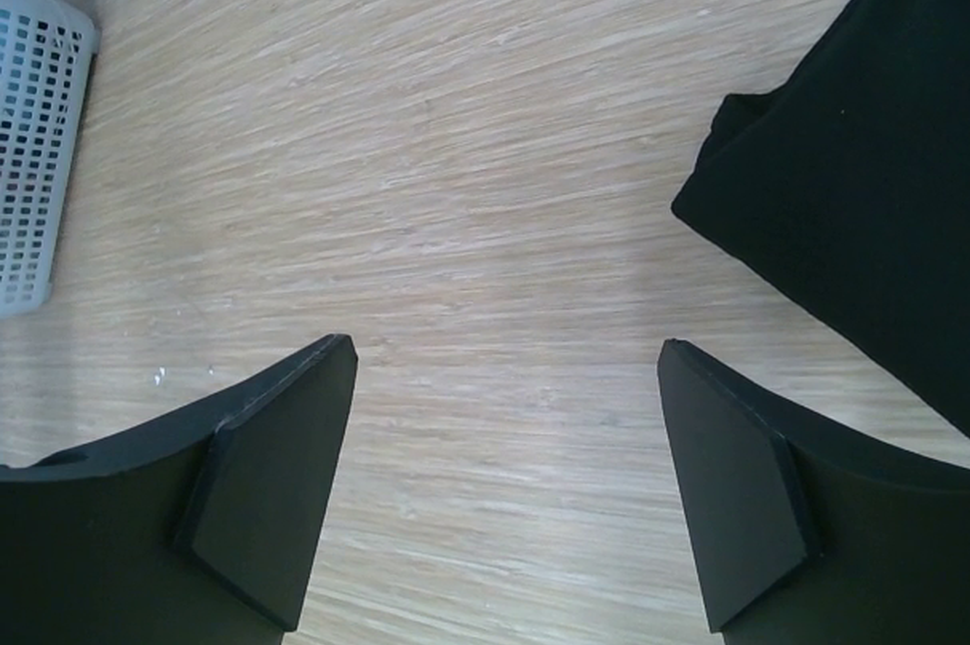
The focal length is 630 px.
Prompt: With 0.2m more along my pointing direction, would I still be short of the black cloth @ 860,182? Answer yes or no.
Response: No

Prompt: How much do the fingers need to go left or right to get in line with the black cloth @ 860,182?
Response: 0.13m right

